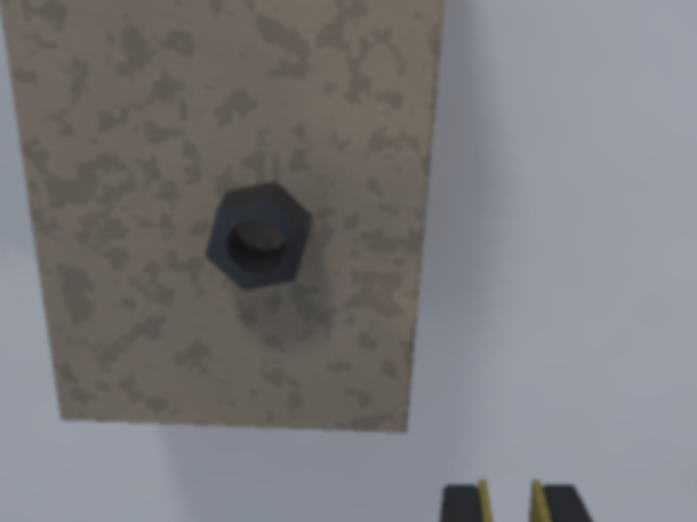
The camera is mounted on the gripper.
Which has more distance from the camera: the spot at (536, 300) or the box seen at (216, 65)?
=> Ranking the box seen at (216, 65) and the spot at (536, 300) by depth, the farther comes out as the spot at (536, 300).
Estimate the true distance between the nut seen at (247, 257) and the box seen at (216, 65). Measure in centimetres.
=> The nut seen at (247, 257) and the box seen at (216, 65) are 2.7 cm apart.
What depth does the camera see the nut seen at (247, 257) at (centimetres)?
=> Judging by eye, the nut seen at (247, 257) is 10.5 cm from the camera.
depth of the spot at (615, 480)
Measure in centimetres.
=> The spot at (615, 480) sits 17.4 cm from the camera.
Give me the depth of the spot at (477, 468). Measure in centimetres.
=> From the lens, the spot at (477, 468) is about 17.3 cm away.
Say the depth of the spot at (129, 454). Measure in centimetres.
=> The distance from the camera to the spot at (129, 454) is 17.4 cm.
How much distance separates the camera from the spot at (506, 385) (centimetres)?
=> The z-distance from the camera to the spot at (506, 385) is 16.1 cm.
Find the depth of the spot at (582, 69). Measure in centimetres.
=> The range from the camera to the spot at (582, 69) is 12.7 cm.
